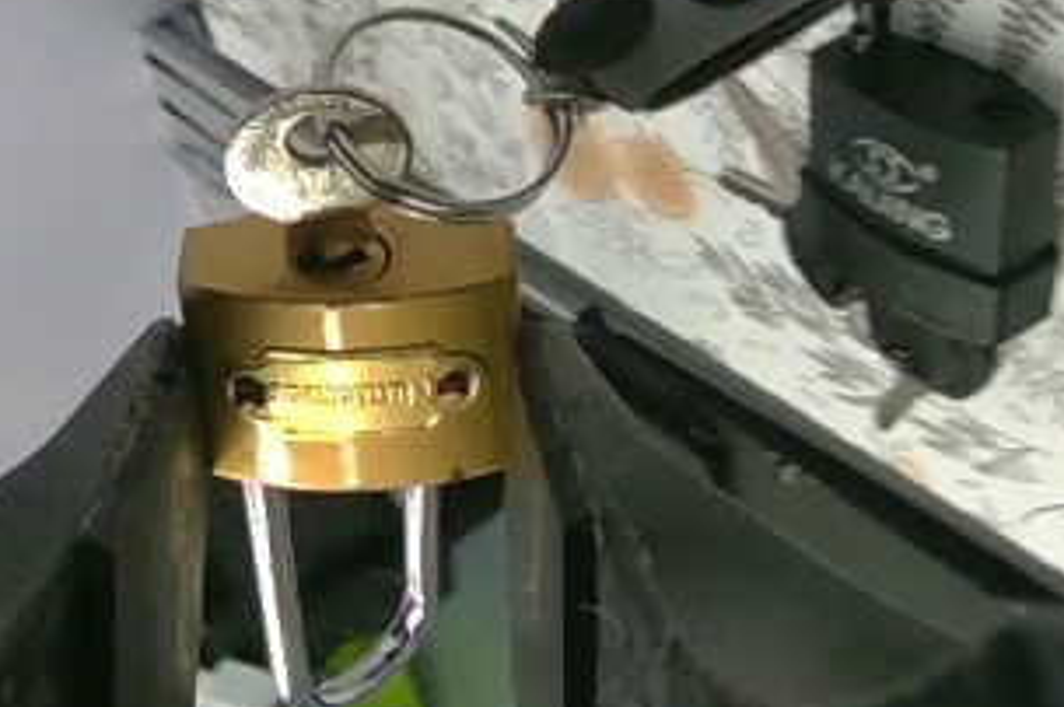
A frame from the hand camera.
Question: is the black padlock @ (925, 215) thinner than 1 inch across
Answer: no

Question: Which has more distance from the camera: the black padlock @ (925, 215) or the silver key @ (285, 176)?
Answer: The black padlock is the more distant one.

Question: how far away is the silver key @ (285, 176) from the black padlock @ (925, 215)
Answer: About 8.2 inches.

